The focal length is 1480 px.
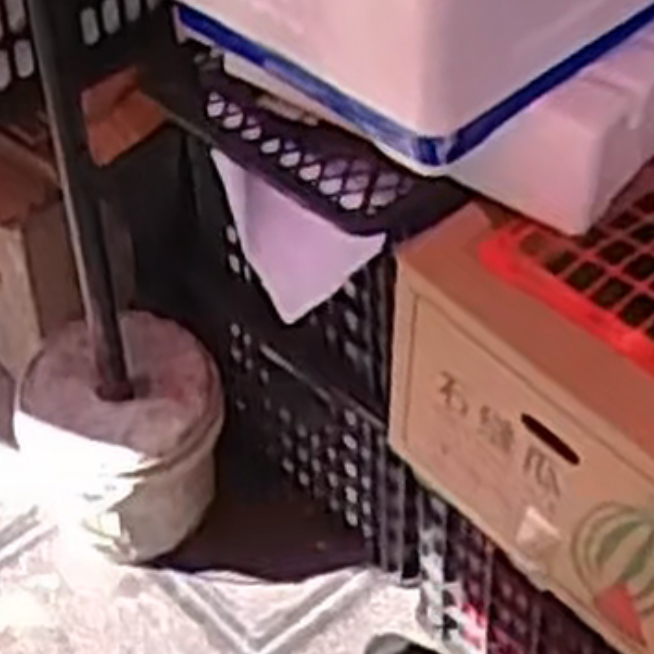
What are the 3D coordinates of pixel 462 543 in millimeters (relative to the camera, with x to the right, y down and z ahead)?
(129, 207, 1489)

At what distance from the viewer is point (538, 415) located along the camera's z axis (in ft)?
3.92

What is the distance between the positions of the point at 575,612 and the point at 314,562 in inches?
16.47

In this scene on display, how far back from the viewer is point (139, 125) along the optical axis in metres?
1.52

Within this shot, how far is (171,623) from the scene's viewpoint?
1626 mm

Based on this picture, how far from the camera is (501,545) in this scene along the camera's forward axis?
1.36 meters

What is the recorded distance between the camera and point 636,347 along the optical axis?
3.921 ft

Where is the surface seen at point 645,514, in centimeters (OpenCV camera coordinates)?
(23.7, 13.8, 116.4)

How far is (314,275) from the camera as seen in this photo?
1356mm

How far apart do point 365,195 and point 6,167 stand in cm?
41.1

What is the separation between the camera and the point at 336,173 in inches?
51.70

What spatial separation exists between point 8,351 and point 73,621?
0.41m

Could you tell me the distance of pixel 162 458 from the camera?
153.7cm

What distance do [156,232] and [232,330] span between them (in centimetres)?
13.8

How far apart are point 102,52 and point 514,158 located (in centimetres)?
49.1

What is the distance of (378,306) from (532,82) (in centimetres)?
28.2

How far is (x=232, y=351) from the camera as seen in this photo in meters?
1.66

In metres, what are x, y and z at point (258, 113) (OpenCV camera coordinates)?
(-0.063, -0.198, 1.373)

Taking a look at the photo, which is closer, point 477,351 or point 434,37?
point 434,37
